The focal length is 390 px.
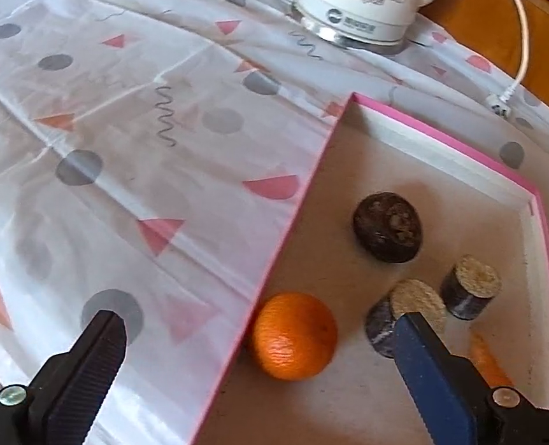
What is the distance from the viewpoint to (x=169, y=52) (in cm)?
31.2

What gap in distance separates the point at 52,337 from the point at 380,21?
419mm

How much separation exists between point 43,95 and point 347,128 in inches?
9.33

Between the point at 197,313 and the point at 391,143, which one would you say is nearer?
the point at 197,313

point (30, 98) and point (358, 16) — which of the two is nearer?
point (30, 98)

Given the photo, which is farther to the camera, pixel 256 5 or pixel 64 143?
pixel 256 5

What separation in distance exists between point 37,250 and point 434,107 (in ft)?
1.13

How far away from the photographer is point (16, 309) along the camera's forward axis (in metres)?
0.17

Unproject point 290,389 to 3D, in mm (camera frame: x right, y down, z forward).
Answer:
(8, 76, 166)

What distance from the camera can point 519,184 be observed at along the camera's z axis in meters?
0.28

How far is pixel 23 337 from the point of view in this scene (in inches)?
6.37

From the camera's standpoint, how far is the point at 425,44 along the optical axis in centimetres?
46.7

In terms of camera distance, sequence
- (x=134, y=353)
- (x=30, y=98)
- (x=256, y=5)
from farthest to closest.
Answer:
1. (x=256, y=5)
2. (x=30, y=98)
3. (x=134, y=353)

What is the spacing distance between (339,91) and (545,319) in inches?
9.89

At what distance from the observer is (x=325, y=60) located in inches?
14.01

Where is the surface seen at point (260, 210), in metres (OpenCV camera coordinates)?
(-0.008, -0.007, 0.228)

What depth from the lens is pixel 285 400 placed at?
0.532ft

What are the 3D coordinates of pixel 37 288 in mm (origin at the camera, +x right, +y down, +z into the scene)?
(-117, 34, 167)

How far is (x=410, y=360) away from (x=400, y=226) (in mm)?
125

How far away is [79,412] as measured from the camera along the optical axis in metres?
0.07

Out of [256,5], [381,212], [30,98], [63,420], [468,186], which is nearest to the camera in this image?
[63,420]

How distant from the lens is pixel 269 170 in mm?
253

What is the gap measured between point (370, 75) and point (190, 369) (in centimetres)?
30.0
